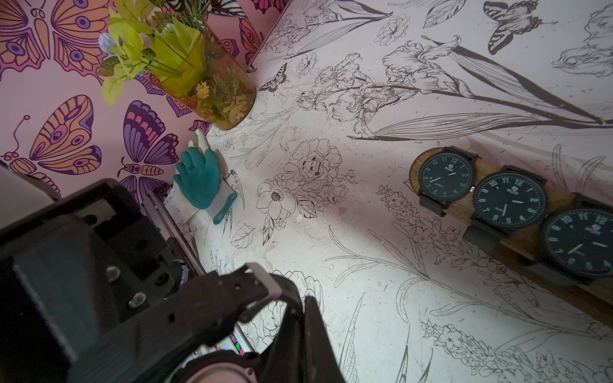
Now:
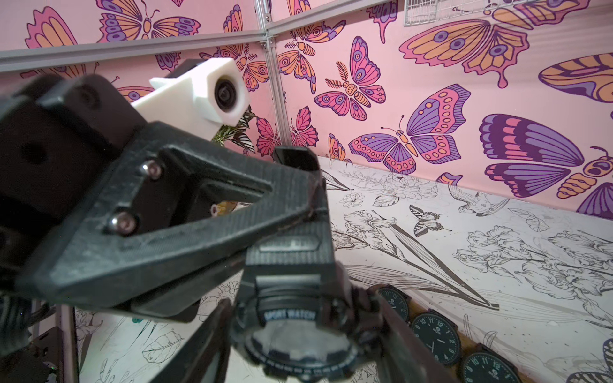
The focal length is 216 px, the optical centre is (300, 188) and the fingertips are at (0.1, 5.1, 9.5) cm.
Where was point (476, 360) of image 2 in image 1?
[569, 217]
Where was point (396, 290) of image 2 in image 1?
[456, 152]
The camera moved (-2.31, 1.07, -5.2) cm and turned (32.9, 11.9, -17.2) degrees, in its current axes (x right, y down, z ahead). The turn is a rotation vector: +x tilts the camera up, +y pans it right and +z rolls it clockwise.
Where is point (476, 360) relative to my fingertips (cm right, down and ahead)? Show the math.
In image 1: (569, 217)
Lens distortion: small, but non-square pixels can throw off triangulation
Depth ≈ 17.5 cm
Right of the camera ≈ 14.3 cm
Down from the camera ≈ 13.1 cm
From the fingertips = (right, down, depth) − fingertips = (14.3, 13.1, 17.5) − (0.1, 5.1, 9.5) = (14.2, 8.0, 8.0) cm
Between the fingers? no
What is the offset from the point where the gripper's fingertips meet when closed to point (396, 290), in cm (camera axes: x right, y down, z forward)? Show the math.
In image 1: (456, 152)
Lens distortion: small, but non-square pixels can throw off triangulation
Depth ≈ 23.3 cm
Right of the camera ≈ 10.3 cm
Down from the camera ≈ 10.3 cm
From the fingertips = (right, down, depth) − fingertips = (10.3, 10.3, 23.3) − (0.1, 5.1, 9.5) = (10.2, 5.2, 13.8) cm
Between the fingers? no
